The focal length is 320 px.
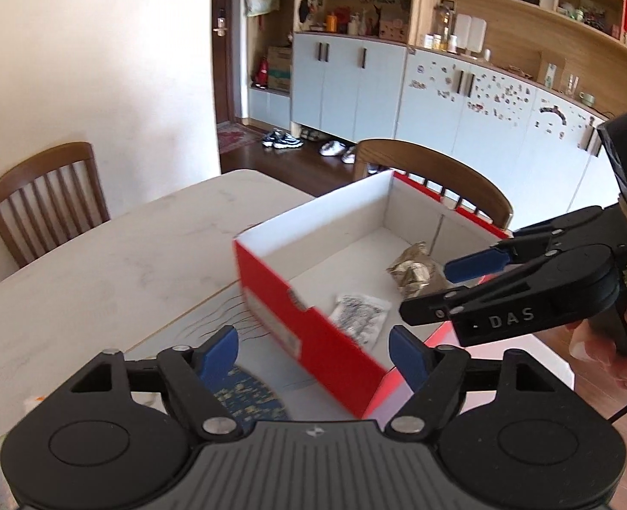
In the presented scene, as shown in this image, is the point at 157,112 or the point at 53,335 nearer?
the point at 53,335

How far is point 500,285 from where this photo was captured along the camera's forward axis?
13.4 cm

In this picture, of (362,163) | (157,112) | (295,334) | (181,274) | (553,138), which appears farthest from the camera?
(553,138)

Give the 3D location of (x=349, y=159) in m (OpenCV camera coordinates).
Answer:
(0.271, -0.724, 2.357)

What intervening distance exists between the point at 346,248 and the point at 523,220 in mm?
1651

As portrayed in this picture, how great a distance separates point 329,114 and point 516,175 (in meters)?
1.41

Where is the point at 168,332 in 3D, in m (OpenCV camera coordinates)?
(-0.175, 0.093, 0.352)

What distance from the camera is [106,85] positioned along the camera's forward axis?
82.0cm

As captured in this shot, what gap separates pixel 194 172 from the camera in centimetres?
130.4

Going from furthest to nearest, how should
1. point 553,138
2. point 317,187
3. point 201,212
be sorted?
point 317,187 → point 553,138 → point 201,212

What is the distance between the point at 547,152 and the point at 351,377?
174.5 cm

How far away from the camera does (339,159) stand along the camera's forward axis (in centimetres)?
244.3

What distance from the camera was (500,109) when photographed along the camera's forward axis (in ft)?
4.58

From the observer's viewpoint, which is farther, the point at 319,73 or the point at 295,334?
the point at 319,73

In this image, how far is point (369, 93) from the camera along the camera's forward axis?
1.93m

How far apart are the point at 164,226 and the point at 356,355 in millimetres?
415

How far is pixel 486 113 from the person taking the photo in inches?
57.71

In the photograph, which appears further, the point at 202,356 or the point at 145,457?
the point at 202,356

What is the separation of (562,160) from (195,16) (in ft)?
6.07

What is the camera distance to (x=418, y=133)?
1838mm

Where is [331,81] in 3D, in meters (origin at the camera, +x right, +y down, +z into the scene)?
(0.130, -1.255, 2.083)

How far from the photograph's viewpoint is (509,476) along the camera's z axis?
1.52 inches

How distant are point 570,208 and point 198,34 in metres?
2.00
